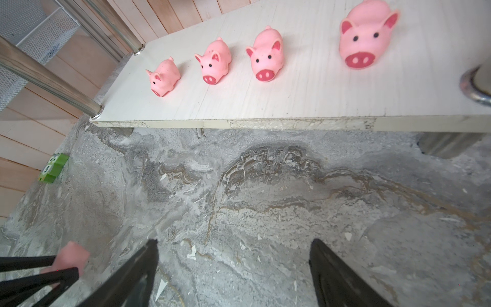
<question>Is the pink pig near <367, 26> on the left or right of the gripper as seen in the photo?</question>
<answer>right</answer>
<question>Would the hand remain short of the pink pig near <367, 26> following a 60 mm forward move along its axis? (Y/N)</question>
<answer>Y</answer>
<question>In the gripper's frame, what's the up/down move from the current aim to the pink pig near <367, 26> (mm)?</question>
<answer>up 107 mm</answer>
